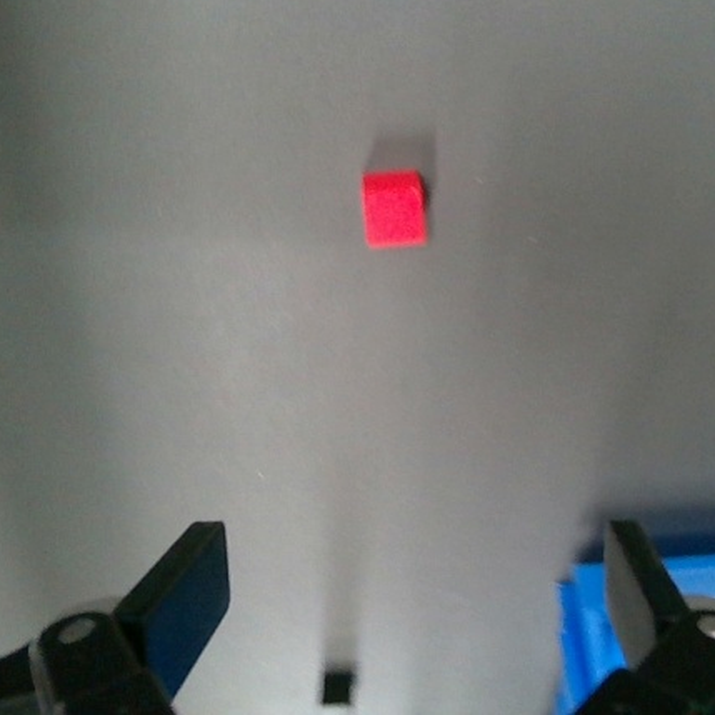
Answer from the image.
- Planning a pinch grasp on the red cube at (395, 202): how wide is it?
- Around 3.6 cm across.
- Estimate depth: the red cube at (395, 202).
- About 39.2 cm.
